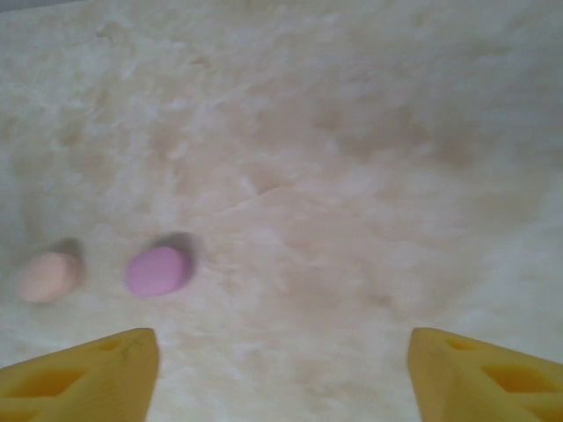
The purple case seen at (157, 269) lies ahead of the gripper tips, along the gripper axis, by 18.2 cm.
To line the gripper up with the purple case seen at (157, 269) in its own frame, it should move 10.8 cm left and 10.1 cm down.
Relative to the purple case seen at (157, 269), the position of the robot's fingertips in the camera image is lower.
